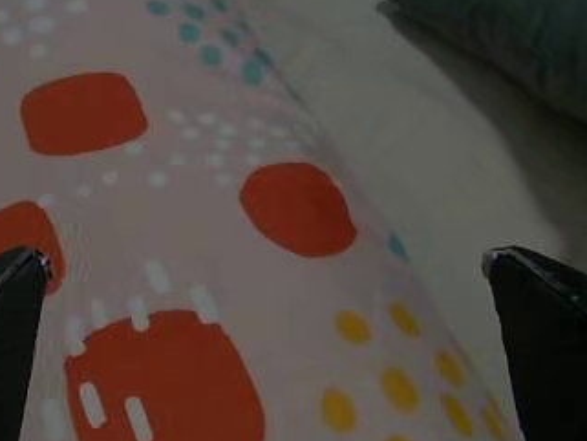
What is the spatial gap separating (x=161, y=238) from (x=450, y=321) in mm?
180

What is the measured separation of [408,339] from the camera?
307mm

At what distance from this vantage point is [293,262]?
1.020 feet

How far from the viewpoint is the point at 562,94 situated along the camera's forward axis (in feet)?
1.392

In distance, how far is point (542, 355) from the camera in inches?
3.93

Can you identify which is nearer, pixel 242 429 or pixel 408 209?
pixel 242 429

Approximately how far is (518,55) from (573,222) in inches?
3.97

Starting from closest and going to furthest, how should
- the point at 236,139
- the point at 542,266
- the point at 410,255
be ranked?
the point at 542,266
the point at 236,139
the point at 410,255

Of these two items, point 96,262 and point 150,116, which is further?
point 150,116

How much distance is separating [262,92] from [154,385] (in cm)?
18.9

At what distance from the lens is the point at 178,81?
0.382 metres

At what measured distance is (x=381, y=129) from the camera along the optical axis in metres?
0.501

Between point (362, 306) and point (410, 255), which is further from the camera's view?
point (410, 255)

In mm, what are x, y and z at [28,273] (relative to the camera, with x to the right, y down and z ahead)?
(-37, 7, 101)

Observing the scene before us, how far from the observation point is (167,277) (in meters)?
0.300

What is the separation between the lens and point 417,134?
49.5 centimetres

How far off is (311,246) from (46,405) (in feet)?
0.407

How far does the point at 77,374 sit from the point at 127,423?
0.029 m

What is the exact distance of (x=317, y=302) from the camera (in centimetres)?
30.0

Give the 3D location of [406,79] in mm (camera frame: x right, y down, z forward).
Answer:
(77, -97, 528)

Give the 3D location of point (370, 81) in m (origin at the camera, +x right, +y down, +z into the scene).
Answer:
(0.052, -0.097, 0.529)

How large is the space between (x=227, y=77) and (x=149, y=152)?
2.97 inches

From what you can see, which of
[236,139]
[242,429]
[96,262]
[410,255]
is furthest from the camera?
[410,255]
